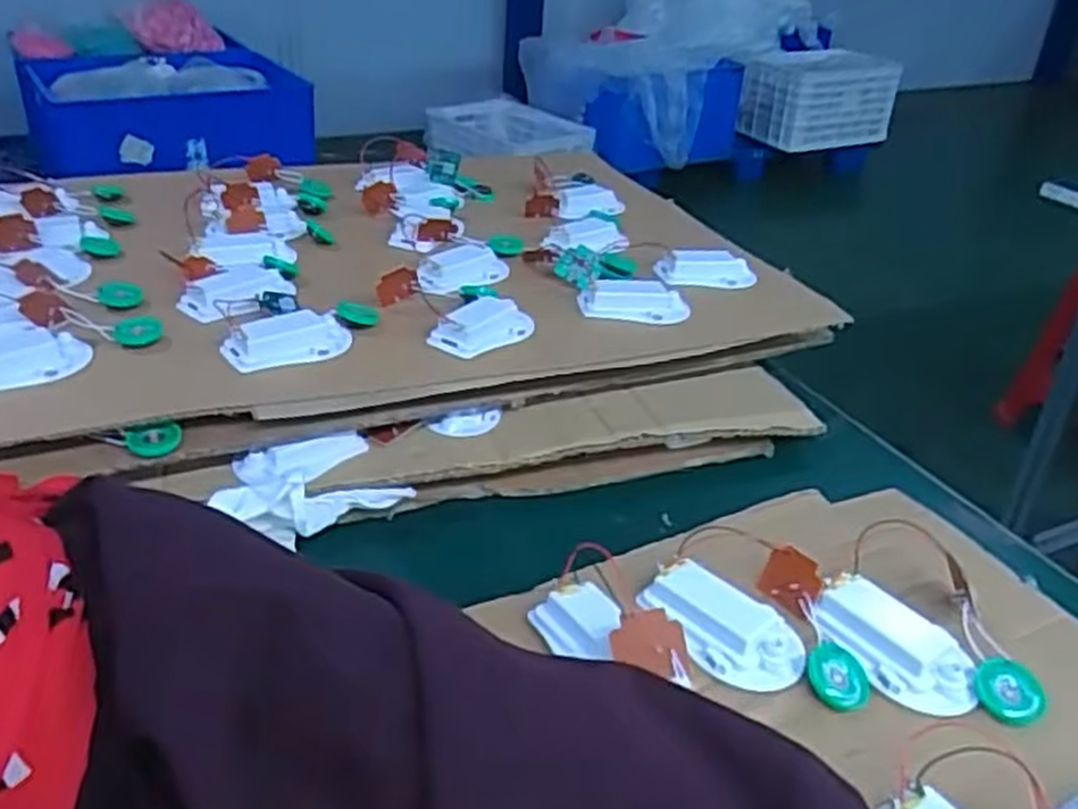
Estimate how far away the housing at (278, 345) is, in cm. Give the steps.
Edges: (219, 351), (348, 329)
Physical span ~ 8.3 cm
Apparent span = sqrt((348 - 219)**2 + (351 - 329)**2) = 131 px
Focal length ~ 900 px
Distance = focal length * physical span / apparent span = 900 * 8.3 / 131 = 57.0 cm
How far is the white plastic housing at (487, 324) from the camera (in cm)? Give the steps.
Edges: (429, 345), (525, 312)
Physical span ~ 6.9 cm
Apparent span = sqrt((525 - 429)**2 + (345 - 312)**2) = 102 px
Distance = focal length * physical span / apparent span = 900 * 6.9 / 102 = 60.9 cm
